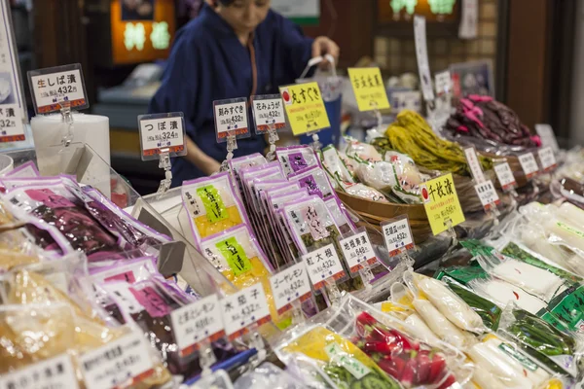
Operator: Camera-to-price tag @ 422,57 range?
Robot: about 2.61 metres
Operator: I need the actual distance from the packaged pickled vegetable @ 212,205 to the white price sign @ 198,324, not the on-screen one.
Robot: about 0.34 metres
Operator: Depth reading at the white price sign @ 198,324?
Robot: about 1.45 metres
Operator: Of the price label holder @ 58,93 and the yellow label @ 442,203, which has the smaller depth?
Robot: the price label holder
